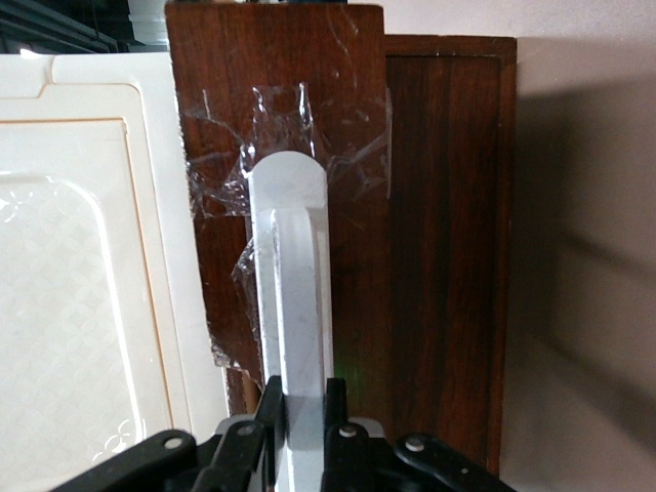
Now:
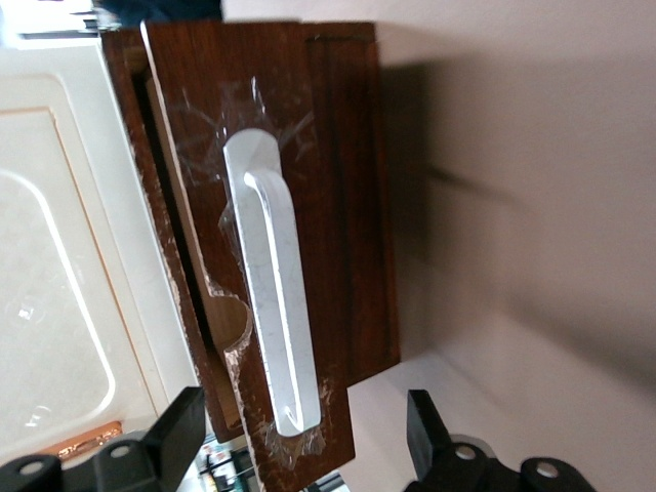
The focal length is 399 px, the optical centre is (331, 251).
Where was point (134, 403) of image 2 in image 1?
hidden
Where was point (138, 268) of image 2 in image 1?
[188, 307]
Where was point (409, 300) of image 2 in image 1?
[522, 405]
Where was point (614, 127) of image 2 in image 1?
out of view
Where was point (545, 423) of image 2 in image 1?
out of view
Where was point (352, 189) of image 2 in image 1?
[460, 246]
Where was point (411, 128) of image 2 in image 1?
[555, 175]
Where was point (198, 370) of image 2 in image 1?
hidden
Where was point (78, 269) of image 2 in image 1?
[124, 298]
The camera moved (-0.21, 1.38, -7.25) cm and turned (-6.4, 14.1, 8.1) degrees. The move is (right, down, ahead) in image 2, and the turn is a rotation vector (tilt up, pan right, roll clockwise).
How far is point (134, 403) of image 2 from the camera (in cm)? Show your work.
Same point in image 1: hidden, so can't triangulate
Depth by eye ≈ 33.8 cm
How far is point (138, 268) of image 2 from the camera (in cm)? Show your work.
Same point in image 1: (188, 307)
Lens distortion: small
With the camera's turn undone = (188, 307) rotated by (6.4, -14.1, -8.1) degrees = (75, 296)
Disparity in x = 75 − 138 = -63 px
Pixels from centre = 75 − 331 = -256 px
Depth = (focal length × move right − pixels from centre × move ahead) ÷ disparity = (399 × (-0.21) − (-256) × (-7.25)) ÷ (-63) = (-83.79 − 1856) ÷ (-63) = -1939.79 ÷ (-63) = 30.8 cm
